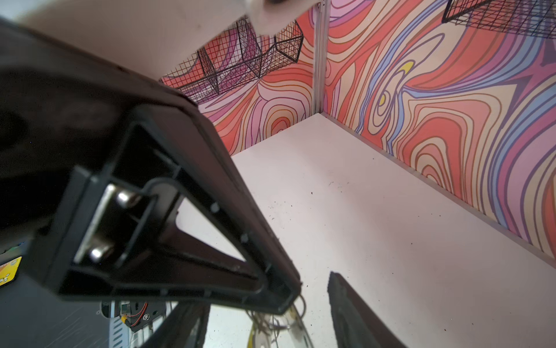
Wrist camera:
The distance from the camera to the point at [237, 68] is 61.4 cm.
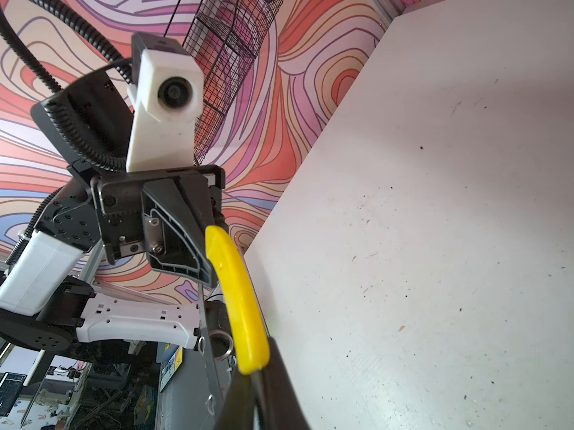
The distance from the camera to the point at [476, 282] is 29.9 cm.
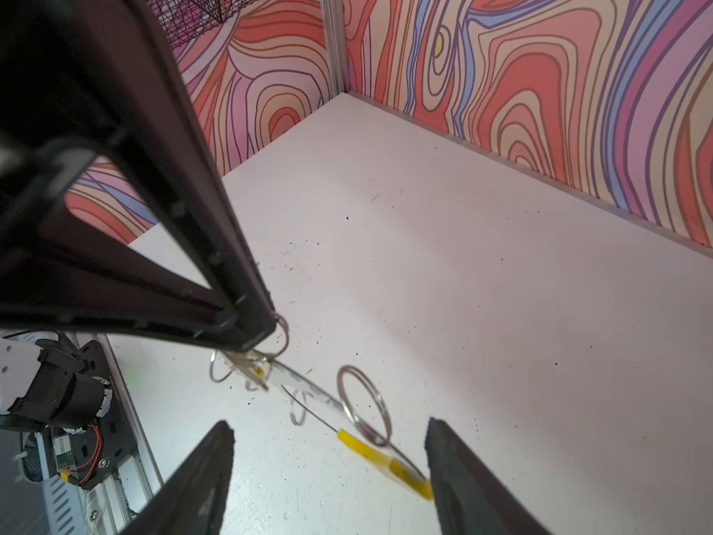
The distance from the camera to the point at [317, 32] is 68.9 cm.
